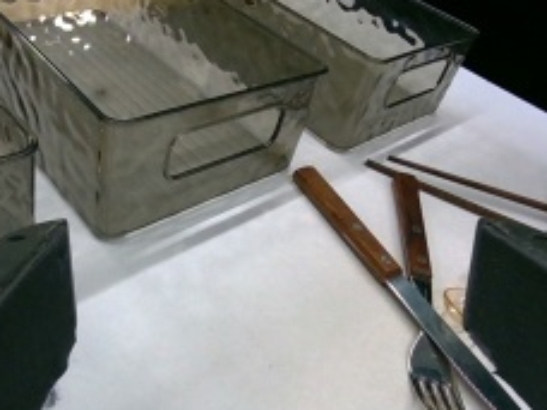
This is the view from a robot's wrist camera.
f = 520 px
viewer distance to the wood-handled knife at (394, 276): 0.295 m
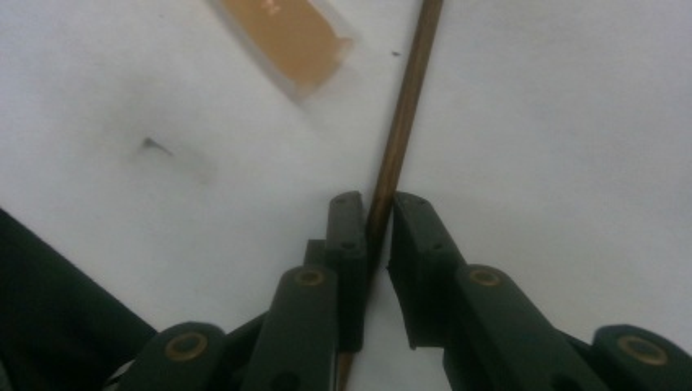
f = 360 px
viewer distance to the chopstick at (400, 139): 0.107 m
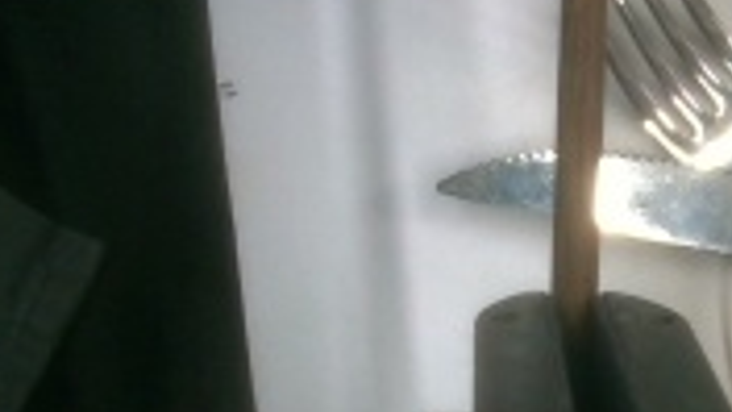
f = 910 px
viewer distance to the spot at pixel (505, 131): 0.167 m
